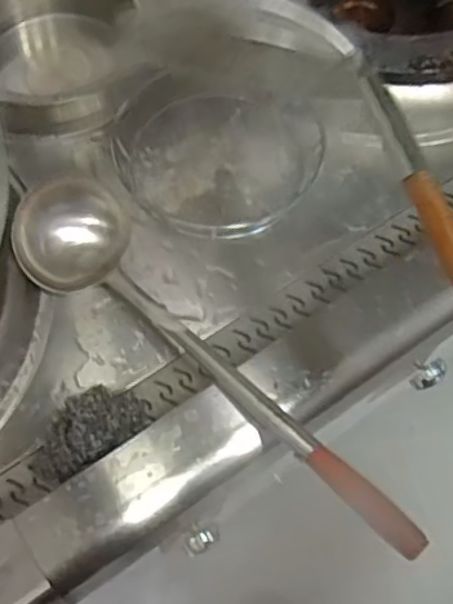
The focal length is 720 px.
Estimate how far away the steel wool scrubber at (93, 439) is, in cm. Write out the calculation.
Edge pixels: (39, 470), (146, 399)
True size ~ 12.7 cm
Apparent size = sqrt((146 - 39)**2 + (470 - 399)**2) = 128 px
Distance from the camera = focal length * true size / apparent size = 720 * 12.7 / 128 = 71.4 cm
